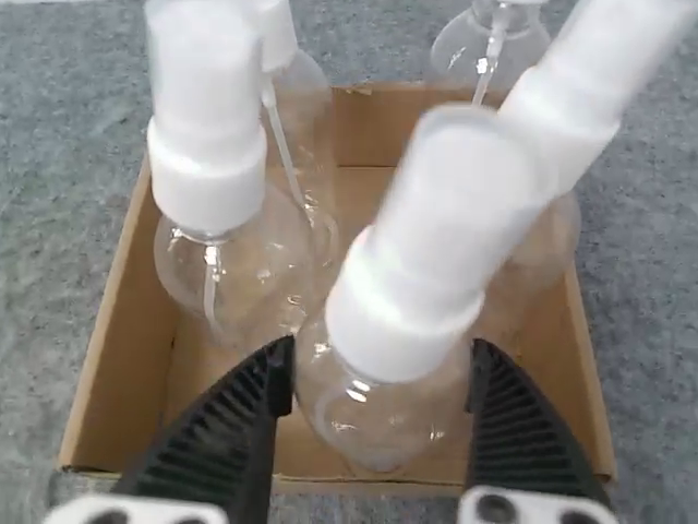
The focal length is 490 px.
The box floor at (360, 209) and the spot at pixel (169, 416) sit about 12 centimetres from each other.
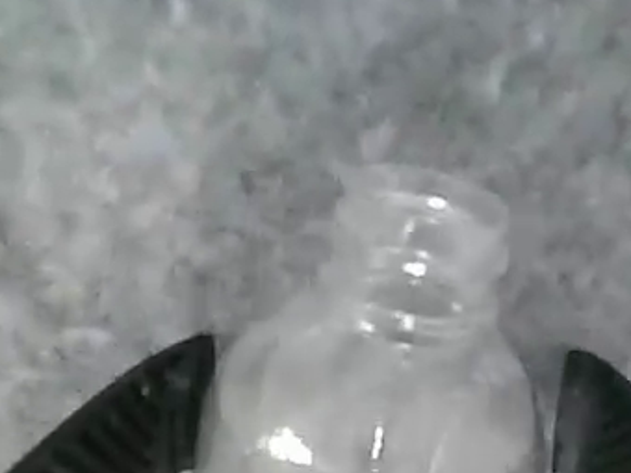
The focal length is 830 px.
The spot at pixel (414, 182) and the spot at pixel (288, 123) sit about 2 centimetres from each other.
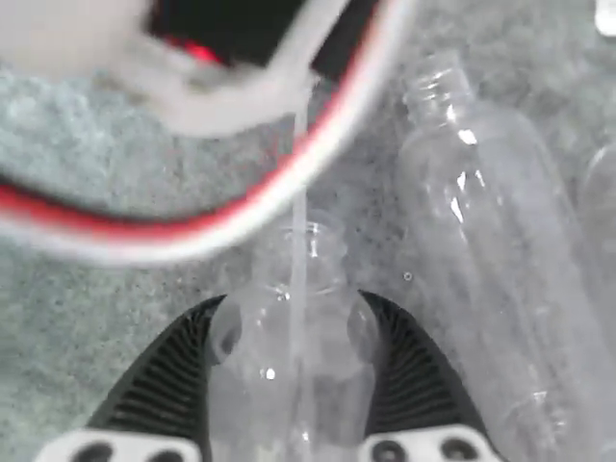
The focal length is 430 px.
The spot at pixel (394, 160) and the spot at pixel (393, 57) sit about 3 centimetres from each other.
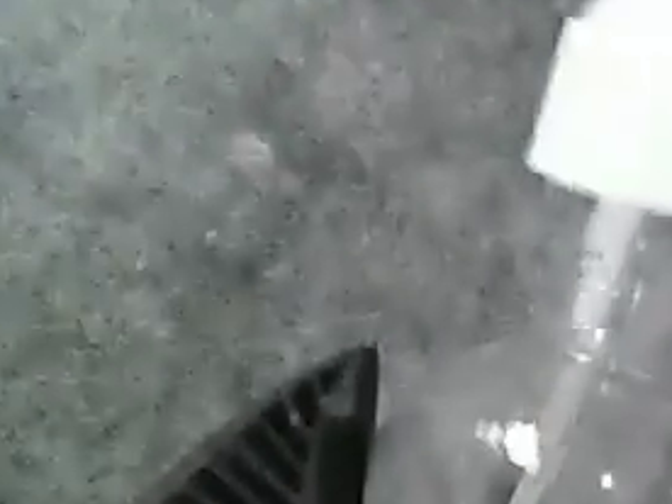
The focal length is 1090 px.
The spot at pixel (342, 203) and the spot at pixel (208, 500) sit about 6 centimetres from each other.
